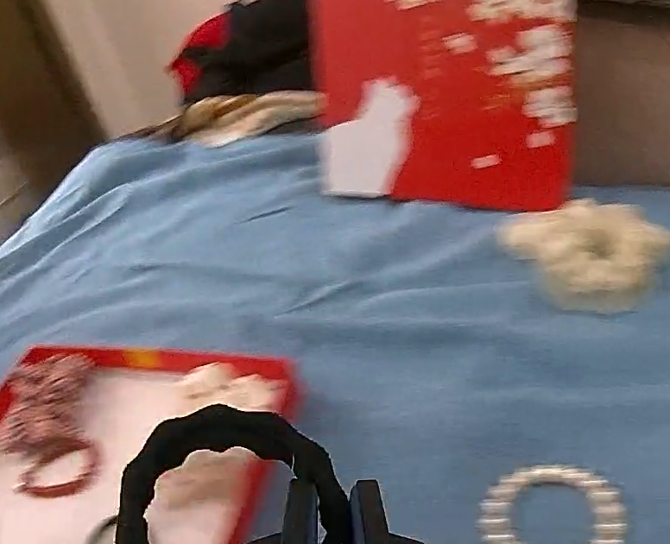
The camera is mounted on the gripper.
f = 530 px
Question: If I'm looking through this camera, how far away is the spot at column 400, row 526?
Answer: 0.248 m.

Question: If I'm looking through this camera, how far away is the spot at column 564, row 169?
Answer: 0.416 m.

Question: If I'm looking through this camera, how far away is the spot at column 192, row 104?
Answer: 0.759 m.

